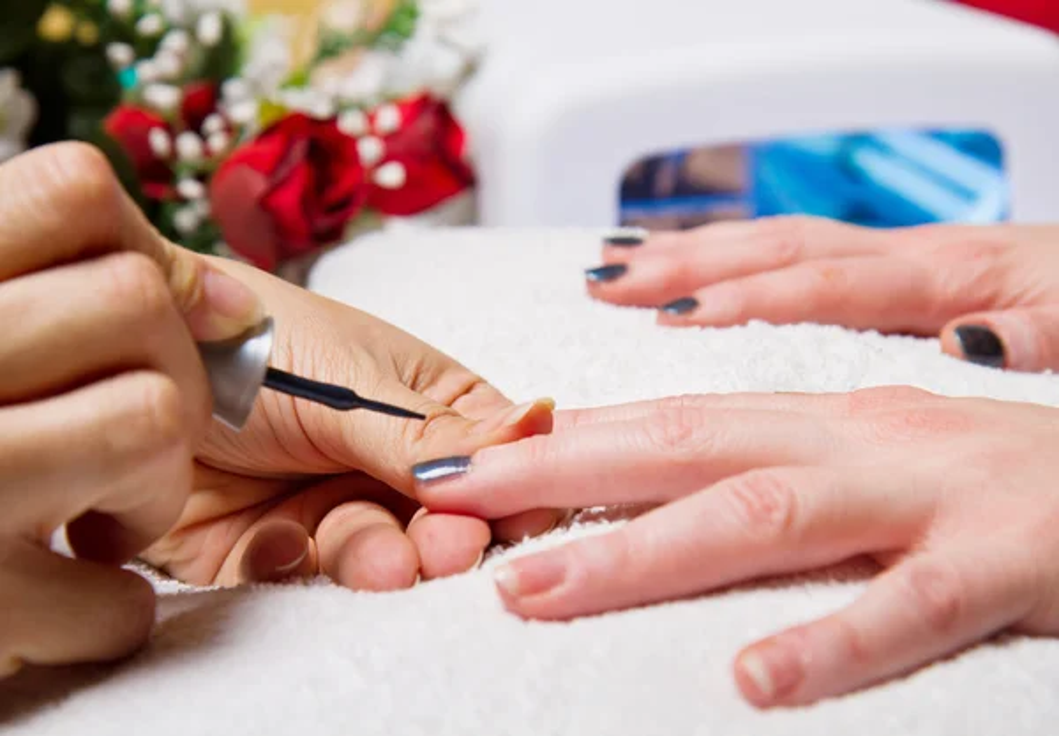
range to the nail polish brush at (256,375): 34cm
